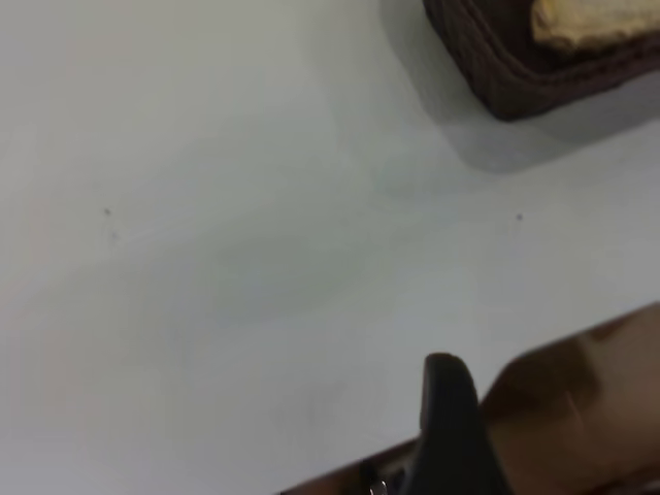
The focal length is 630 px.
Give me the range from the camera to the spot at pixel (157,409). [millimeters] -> 420 mm
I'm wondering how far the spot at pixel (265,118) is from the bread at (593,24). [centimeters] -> 24.4 cm
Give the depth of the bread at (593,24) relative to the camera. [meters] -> 0.442 m
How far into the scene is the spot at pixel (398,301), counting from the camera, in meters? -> 0.436 m
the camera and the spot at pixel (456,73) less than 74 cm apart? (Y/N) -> Y
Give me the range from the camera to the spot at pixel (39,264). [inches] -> 18.1 in
